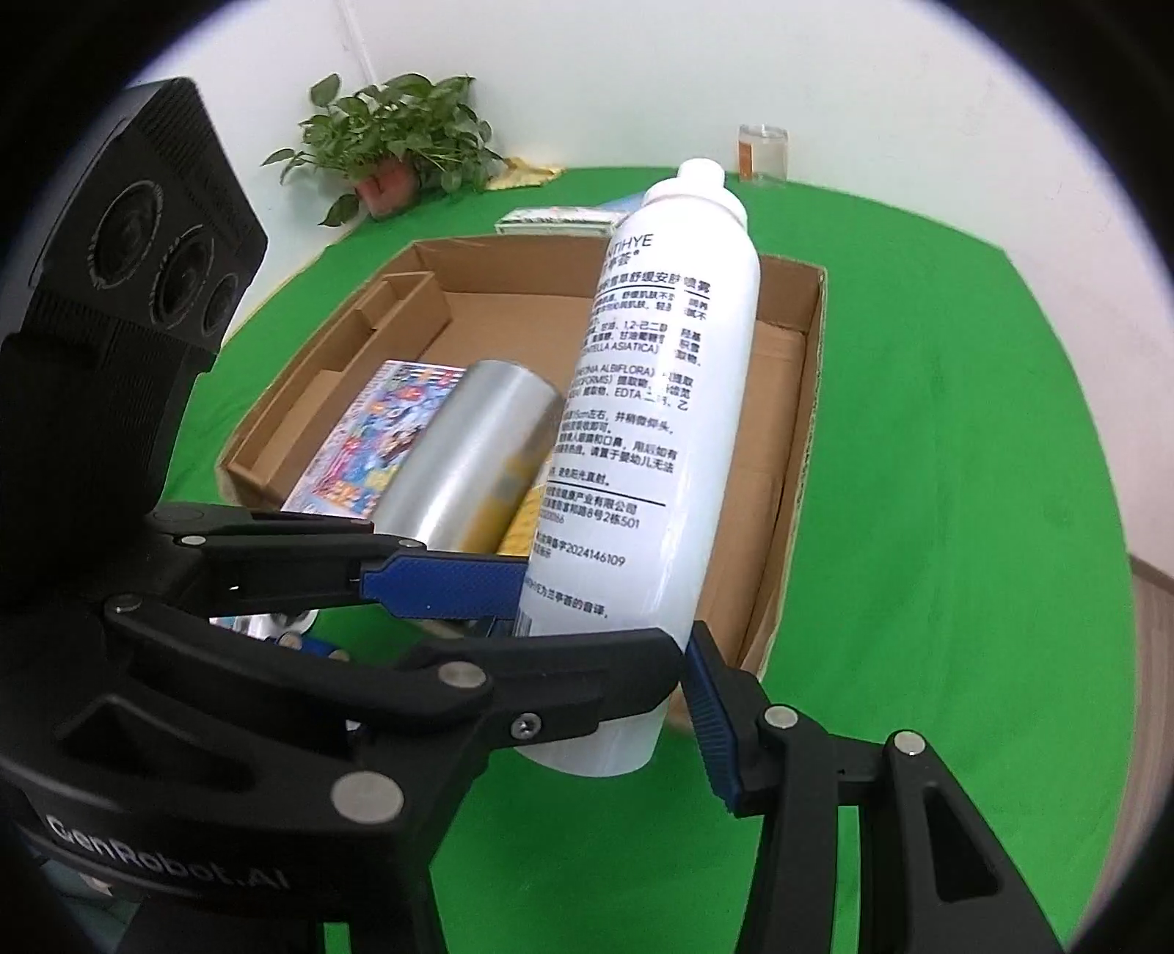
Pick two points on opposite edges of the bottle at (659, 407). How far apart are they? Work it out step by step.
Actual span ≈ 4.5 cm
Edge pixels: (570, 387), (736, 425)
Span in the image = √((736 − 570)² + (425 − 387)²) = 170 px
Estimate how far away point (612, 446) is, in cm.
10.6
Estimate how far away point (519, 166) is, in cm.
76.5
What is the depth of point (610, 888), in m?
0.17
